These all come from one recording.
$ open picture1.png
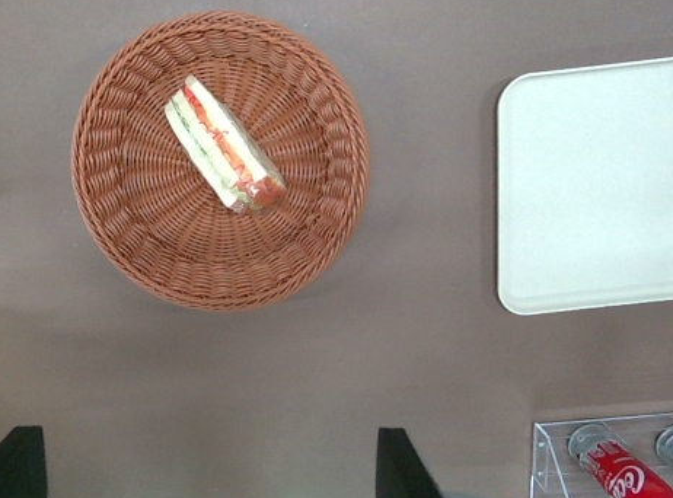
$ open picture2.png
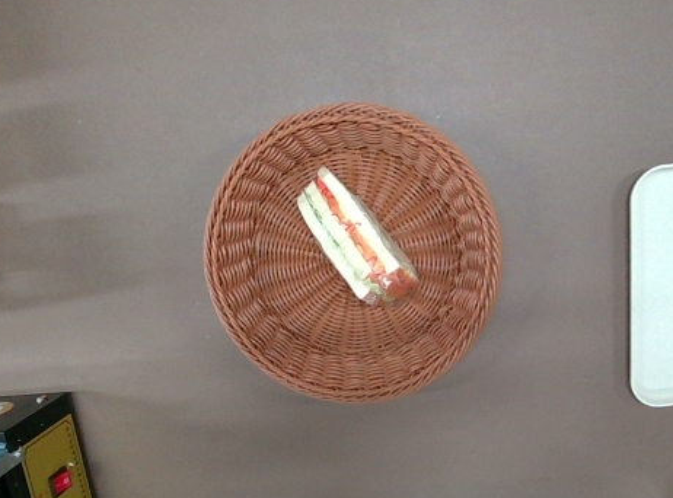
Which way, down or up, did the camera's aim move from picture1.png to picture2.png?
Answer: Up.
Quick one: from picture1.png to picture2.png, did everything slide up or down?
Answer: Down.
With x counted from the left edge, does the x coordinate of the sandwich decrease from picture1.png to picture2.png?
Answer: No.
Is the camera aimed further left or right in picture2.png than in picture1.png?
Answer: Left.
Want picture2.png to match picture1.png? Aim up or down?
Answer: Down.
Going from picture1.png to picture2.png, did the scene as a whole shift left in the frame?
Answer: No.
